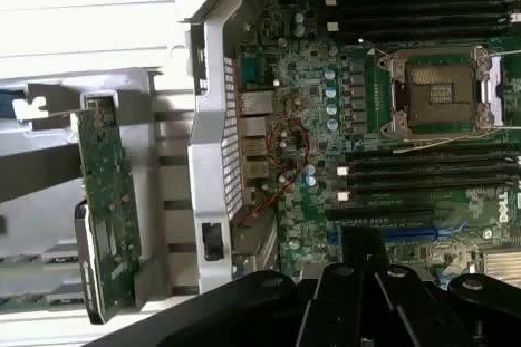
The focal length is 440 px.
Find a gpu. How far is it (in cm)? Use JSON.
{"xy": [109, 209], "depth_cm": 32.7}
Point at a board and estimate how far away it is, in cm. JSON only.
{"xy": [437, 186], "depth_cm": 36.6}
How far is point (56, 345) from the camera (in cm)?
39.5
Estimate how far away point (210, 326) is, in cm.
8.8
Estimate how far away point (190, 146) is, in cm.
21.5
